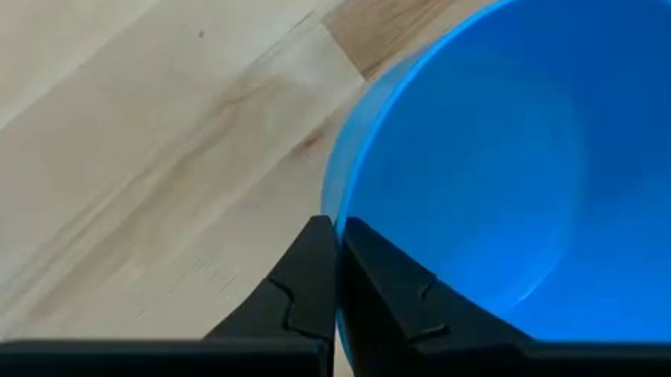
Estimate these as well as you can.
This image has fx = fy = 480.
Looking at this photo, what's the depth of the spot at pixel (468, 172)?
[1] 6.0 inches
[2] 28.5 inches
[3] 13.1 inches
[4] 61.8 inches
[1] 6.0 inches
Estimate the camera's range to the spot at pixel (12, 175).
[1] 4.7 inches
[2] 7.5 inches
[2] 7.5 inches
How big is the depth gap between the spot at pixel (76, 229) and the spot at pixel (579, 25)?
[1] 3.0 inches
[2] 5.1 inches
[1] 3.0 inches
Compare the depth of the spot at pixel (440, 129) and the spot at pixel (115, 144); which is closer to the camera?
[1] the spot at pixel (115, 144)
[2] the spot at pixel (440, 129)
[2] the spot at pixel (440, 129)
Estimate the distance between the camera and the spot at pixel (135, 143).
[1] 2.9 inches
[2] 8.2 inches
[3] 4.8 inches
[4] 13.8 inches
[2] 8.2 inches
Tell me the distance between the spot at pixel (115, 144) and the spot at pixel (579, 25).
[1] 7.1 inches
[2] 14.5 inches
[1] 7.1 inches
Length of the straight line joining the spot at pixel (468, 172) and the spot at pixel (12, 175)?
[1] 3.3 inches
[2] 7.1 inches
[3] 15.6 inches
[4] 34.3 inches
[2] 7.1 inches
